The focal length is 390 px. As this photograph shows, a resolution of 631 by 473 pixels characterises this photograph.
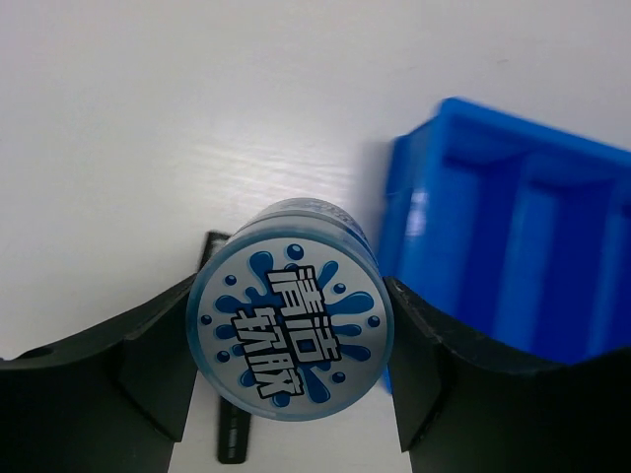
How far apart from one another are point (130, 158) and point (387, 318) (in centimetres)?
25.4

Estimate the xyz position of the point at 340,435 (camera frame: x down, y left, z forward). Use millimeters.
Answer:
(164, -27, 323)

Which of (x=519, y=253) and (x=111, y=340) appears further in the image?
(x=519, y=253)

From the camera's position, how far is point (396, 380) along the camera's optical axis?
11.8 cm

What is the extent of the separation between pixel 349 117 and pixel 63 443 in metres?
0.303

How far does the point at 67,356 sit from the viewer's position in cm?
7.2

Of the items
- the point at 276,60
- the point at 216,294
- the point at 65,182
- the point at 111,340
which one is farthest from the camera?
the point at 276,60

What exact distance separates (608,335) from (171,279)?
403mm

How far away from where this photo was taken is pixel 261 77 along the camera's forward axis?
1.020 feet

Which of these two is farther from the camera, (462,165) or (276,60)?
(462,165)

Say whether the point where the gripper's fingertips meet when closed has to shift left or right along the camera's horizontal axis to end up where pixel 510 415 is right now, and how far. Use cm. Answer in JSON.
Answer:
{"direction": "right", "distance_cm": 3.4}

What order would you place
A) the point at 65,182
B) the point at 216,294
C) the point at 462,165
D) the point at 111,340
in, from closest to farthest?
the point at 111,340 < the point at 216,294 < the point at 65,182 < the point at 462,165

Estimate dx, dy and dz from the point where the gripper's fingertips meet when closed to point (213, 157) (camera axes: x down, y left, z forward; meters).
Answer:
(-0.082, 0.069, 0.155)

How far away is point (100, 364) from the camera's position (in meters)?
0.071

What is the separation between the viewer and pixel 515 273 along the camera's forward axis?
34.7 centimetres

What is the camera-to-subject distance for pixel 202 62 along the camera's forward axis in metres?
0.302

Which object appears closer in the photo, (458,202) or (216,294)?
(216,294)

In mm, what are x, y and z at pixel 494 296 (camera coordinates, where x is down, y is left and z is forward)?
(43, -143, 295)

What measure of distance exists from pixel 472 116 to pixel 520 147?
0.059 metres

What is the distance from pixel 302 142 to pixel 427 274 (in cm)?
15.4

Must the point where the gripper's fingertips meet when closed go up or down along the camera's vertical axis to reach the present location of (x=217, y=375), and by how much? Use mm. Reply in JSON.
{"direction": "down", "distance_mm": 25}

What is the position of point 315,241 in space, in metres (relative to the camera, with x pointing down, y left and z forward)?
(0.000, -0.002, 0.106)

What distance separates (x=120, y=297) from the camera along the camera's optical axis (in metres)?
0.292

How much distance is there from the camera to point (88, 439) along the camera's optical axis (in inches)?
2.75

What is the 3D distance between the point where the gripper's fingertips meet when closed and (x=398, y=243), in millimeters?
135

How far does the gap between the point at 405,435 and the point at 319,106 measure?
269 millimetres

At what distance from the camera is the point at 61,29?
0.931 feet
